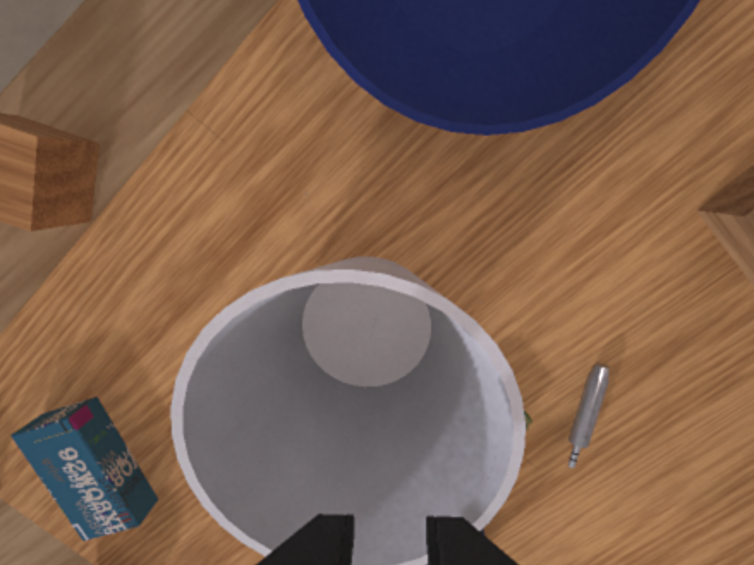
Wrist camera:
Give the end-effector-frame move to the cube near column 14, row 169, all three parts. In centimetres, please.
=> left: 13.1, up: 8.2, forward: 7.2
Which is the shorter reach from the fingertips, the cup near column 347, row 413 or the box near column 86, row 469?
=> cup
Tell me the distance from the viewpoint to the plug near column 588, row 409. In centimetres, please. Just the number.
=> 20.1
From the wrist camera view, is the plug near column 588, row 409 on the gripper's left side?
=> No
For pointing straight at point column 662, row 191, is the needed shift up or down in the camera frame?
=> up
